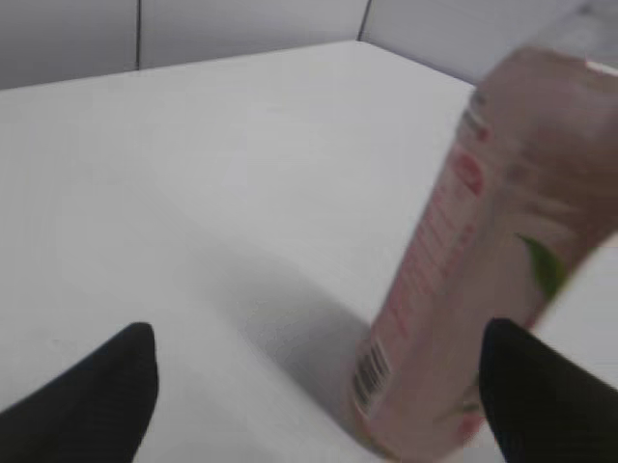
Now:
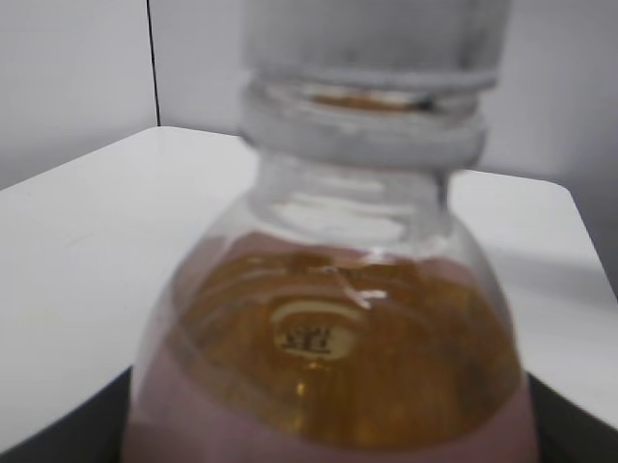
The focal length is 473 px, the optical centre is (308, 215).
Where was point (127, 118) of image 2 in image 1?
[335, 24]
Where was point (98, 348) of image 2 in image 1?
[305, 176]
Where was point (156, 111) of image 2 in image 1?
[361, 26]
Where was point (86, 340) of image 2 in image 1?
[298, 169]
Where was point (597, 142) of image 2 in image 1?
out of view
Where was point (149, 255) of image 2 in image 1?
[342, 131]
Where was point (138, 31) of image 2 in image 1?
out of view
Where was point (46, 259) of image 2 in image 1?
[270, 111]
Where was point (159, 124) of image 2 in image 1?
[359, 39]
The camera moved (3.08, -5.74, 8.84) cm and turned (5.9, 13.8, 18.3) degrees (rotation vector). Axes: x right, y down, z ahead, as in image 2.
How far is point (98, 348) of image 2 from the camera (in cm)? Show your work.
Match in image 1: (305, 176)
Lens distortion: small
Corrected for the turn = (305, 176) rotated by (-5.9, -13.8, -18.3) degrees = (186, 245)
Disparity in y = 245 - 348 = -103 px
Pixels from centre = 245 - 215 = 30 px
Depth = (focal length * move down - pixels from centre * move ahead) / disparity = (473 * (-5.74) - 30 * 8.84) / (-103) = (-2715.02 - 265.2) / (-103) = -2980.22 / (-103) = 28.9 cm
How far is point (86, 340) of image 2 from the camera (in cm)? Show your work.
Match in image 1: (298, 169)
Lens distortion: small
Corrected for the turn = (298, 169) rotated by (-5.9, -13.8, -18.3) degrees = (177, 241)
Disparity in y = 241 - 340 = -99 px
Pixels from centre = 241 - 215 = 26 px
Depth = (focal length * move down - pixels from centre * move ahead) / disparity = (473 * (-5.74) - 26 * 8.84) / (-99) = (-2715.02 - 229.84) / (-99) = -2944.86 / (-99) = 29.7 cm
